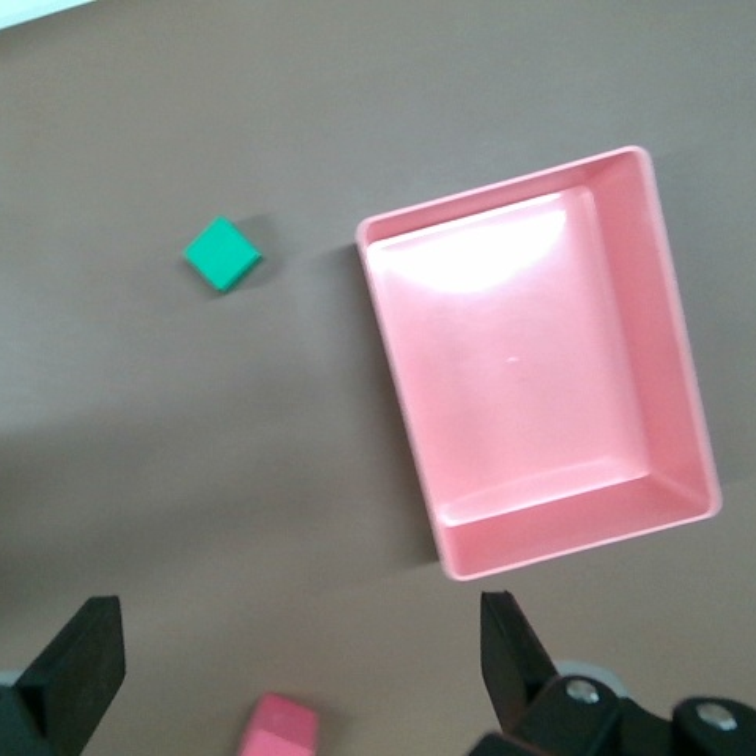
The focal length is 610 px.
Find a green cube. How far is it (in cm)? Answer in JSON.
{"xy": [221, 252], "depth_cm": 54.5}
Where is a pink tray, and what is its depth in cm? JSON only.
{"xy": [525, 292], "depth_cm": 59.2}
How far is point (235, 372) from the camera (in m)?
0.61
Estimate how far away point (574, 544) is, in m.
0.53
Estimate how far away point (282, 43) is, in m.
0.57
